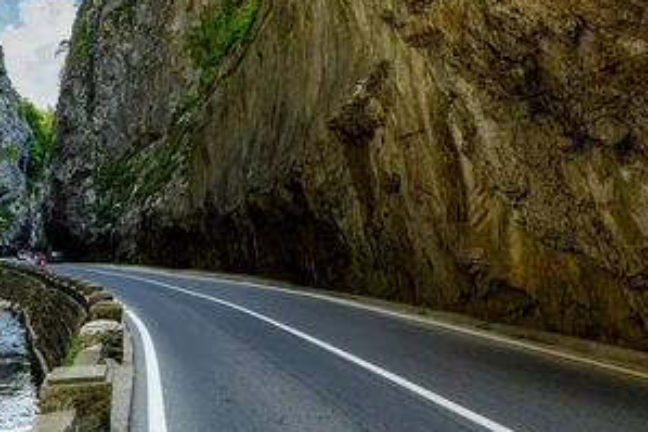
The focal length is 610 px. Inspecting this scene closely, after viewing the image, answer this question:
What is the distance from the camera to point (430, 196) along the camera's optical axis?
1329 cm

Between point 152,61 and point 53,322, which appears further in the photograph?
point 152,61

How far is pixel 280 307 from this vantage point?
15366mm

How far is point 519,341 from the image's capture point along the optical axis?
966 cm

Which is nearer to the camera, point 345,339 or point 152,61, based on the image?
point 345,339

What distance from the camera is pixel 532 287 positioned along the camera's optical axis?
35.4ft

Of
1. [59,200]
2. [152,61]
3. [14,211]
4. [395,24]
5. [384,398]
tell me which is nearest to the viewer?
[384,398]

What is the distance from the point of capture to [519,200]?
1043 centimetres

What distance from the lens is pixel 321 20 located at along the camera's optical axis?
61.1 feet

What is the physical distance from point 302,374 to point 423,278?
6.74 m

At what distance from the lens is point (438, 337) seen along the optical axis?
10302 mm

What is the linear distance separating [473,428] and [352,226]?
11960mm

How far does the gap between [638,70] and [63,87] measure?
61.4 m

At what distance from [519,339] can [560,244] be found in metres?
1.69

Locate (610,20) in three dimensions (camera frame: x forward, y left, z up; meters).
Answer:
(7.12, -3.44, 2.35)

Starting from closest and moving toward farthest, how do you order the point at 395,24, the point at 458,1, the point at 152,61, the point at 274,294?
the point at 458,1, the point at 395,24, the point at 274,294, the point at 152,61

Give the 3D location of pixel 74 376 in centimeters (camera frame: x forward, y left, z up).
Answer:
(576, 226, -145)

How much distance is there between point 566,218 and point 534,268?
1406mm

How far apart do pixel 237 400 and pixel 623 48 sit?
622cm

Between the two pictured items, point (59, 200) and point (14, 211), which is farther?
point (14, 211)

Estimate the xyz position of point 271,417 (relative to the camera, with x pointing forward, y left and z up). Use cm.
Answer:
(643, 52, -205)

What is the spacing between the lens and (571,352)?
8.74 meters

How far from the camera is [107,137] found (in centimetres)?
5144
